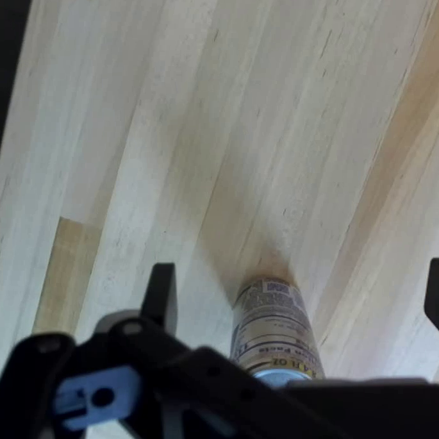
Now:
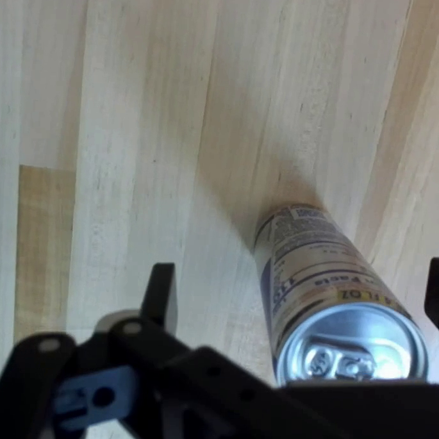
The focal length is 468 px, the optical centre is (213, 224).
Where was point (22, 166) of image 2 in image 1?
[62, 218]
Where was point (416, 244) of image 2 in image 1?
[361, 332]
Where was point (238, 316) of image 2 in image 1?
hidden
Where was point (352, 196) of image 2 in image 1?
[315, 285]
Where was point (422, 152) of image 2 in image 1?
[374, 260]
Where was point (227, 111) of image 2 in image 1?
[227, 204]
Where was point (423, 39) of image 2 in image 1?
[385, 176]
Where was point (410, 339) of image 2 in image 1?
hidden
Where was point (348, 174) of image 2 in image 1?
[314, 267]
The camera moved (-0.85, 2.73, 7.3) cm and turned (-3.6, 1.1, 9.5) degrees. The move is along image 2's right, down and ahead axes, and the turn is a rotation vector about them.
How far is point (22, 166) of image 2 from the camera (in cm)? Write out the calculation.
In image 1: (62, 218)
Lens distortion: small
Corrected for the turn = (62, 218) rotated by (3.6, -1.1, -9.5) degrees = (51, 215)
Shift in y = 215 - 166 = 49 px
Pixels from centre = 215 - 224 = -9 px
Depth = (focal length * move down - pixels from centre * move ahead) / shift = (468 * 2.73 - (-9) * 7.3) / 49 = (1277.64 - (-65.7)) / 49 = 1343.34 / 49 = 27.4 cm
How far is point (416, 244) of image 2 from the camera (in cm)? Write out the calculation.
In image 1: (361, 332)
Lens distortion: small
Corrected for the turn = (361, 332) rotated by (3.6, -1.1, -9.5) degrees = (363, 276)
Shift in x = 363 - 416 = -53 px
Pixels from centre = 363 - 213 = 150 px
Depth = (focal length * move right - pixels from centre * move ahead) / shift = (468 * (-0.85) - 150 * 7.3) / (-53) = (-397.8 - 1095) / (-53) = -1492.8 / (-53) = 28.2 cm
